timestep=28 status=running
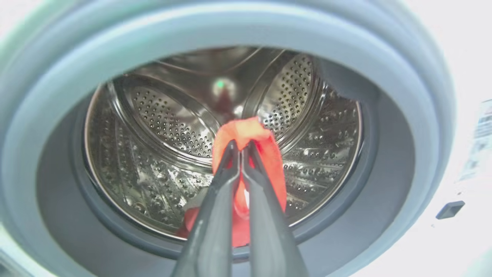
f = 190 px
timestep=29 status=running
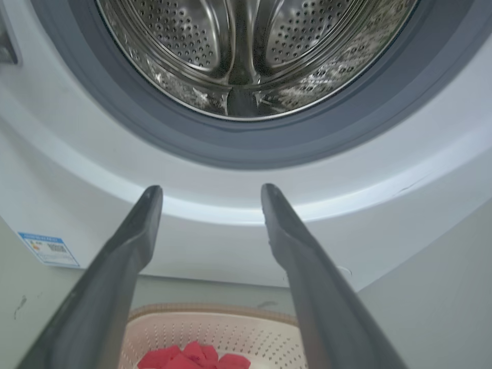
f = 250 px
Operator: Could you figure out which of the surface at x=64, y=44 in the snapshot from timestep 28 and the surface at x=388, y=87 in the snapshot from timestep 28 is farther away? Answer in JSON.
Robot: {"answer": "surface at x=388, y=87 in the snapshot from timestep 28"}
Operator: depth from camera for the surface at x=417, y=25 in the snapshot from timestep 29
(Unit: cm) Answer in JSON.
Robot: {"answer_cm": 22.9}
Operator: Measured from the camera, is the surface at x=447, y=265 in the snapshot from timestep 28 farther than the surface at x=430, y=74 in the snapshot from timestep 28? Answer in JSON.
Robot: {"answer": true}
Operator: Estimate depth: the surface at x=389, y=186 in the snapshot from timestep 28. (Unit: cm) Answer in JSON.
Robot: {"answer_cm": 18.8}
